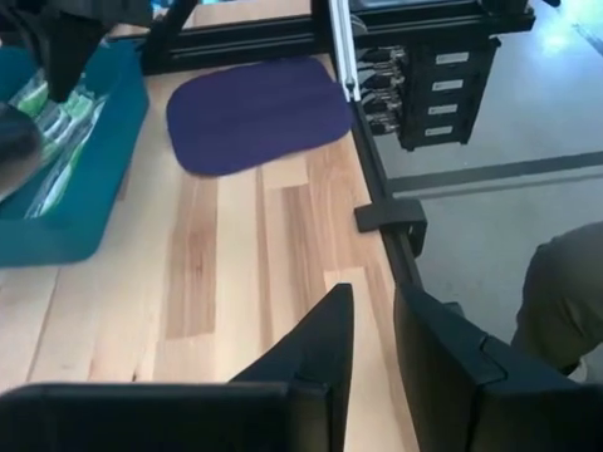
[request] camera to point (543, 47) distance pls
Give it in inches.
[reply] 81.7 in.
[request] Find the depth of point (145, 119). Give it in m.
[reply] 0.487 m.
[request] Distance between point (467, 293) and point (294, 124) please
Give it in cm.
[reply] 99.5 cm.
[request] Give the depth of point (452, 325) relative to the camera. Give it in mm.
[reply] 76 mm.
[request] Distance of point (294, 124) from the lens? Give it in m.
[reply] 0.450 m.
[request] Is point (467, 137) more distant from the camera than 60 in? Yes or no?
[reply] No.
